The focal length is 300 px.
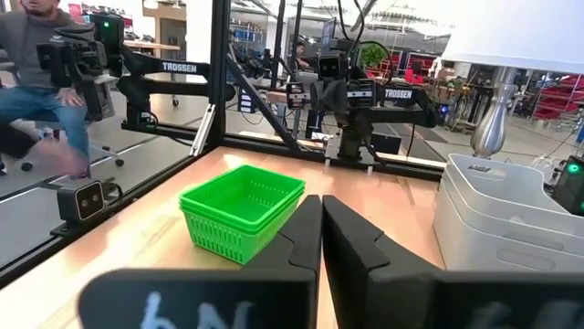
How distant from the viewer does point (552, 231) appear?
32.1cm

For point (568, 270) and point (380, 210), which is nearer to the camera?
point (568, 270)

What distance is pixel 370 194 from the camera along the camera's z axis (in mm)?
626

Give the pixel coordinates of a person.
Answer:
(36, 63)

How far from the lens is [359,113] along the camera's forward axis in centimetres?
71.8

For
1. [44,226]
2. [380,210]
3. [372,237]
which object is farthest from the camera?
[44,226]

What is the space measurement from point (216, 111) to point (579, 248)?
0.722 m

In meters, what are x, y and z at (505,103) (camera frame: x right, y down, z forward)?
(0.431, -0.120, 0.588)

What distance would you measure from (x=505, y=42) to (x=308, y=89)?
0.370m

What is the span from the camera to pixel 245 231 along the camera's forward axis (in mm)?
335

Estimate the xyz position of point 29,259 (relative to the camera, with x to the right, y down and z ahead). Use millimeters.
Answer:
(-288, 105, 323)

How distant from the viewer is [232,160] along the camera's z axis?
0.721m

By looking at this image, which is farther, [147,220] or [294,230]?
[147,220]

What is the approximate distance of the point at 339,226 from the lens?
0.264 ft

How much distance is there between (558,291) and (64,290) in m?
0.383

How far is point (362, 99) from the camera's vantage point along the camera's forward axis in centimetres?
68.8

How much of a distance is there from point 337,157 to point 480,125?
12.62 inches

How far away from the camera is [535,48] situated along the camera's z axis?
471 millimetres
